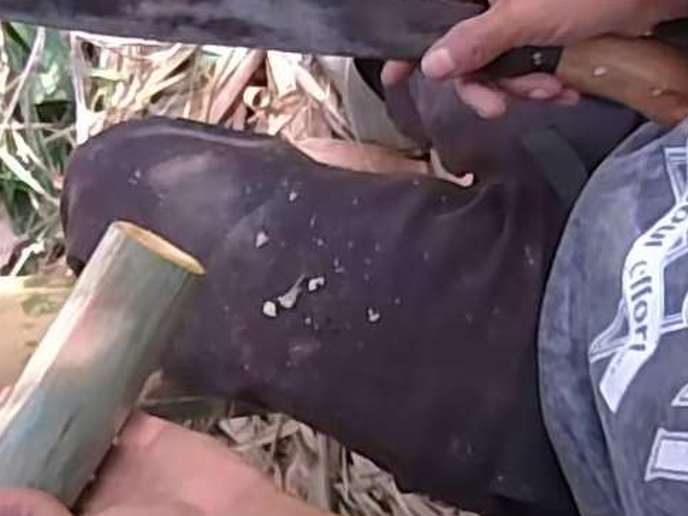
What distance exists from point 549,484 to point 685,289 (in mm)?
129

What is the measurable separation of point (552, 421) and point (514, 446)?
0.106 feet

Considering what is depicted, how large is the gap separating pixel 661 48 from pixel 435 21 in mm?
113

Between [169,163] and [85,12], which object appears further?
[169,163]

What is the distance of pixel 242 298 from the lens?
0.472 metres

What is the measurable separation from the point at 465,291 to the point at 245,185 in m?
0.140

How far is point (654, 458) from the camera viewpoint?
12.82 inches

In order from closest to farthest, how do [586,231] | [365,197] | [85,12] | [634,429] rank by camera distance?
1. [634,429]
2. [85,12]
3. [586,231]
4. [365,197]

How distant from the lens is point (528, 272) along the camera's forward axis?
0.477 m

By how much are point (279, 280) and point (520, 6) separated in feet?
0.630

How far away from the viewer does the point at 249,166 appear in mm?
502

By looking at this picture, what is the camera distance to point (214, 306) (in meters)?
0.478

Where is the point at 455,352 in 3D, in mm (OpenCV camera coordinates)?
(58, 50, 449)

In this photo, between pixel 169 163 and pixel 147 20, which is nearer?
pixel 147 20

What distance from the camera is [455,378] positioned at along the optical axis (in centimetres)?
44.8

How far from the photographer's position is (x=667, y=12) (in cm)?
39.4

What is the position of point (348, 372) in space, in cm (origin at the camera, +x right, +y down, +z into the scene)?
(0.2, 6.1, 45.5)

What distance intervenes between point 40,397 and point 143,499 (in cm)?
6.2

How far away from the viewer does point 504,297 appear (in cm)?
46.4

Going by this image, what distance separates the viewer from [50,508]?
0.345m

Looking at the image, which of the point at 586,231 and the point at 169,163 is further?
the point at 169,163

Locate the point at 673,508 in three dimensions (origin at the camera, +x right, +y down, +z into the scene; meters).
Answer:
(0.122, 0.093, 0.325)

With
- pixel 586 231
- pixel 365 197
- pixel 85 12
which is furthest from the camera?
pixel 365 197
